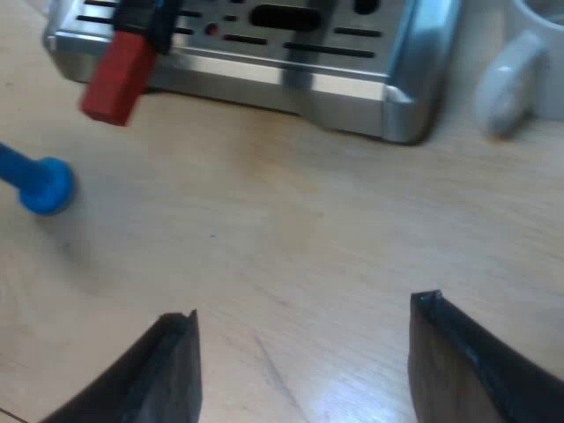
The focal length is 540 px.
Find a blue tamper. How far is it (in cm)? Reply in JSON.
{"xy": [40, 181], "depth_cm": 44.0}
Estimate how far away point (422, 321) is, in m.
0.11
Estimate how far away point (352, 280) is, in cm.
37.0
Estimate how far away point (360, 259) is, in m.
0.37
